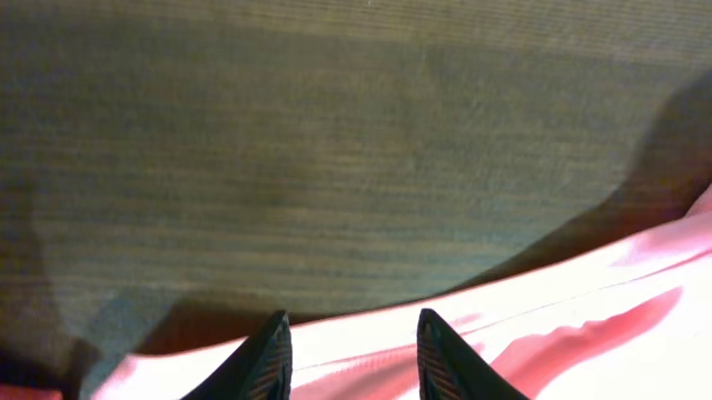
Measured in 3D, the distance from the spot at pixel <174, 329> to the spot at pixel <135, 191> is 55 mm.
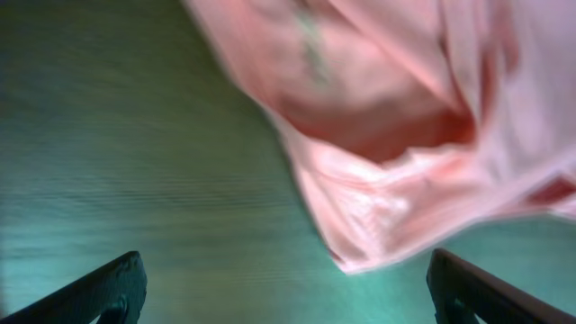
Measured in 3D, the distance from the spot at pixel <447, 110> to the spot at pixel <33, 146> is 188 mm.
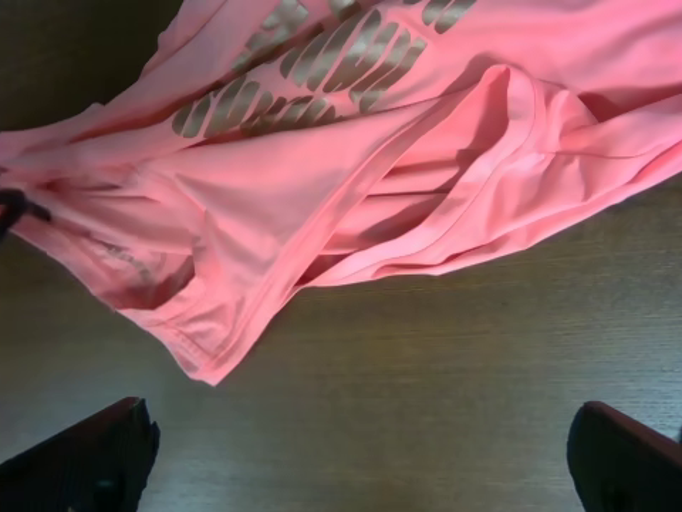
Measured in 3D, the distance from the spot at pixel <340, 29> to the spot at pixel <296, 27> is 42 mm.
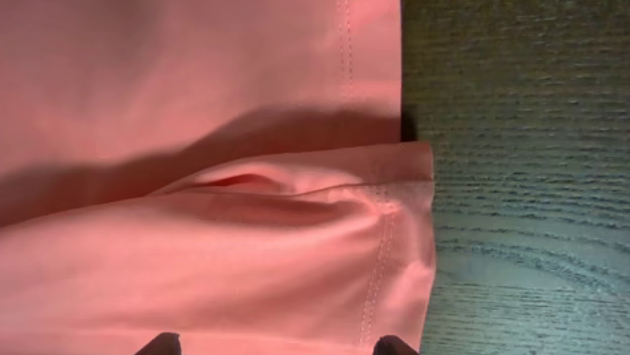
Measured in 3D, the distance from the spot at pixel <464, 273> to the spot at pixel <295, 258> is 63 mm.
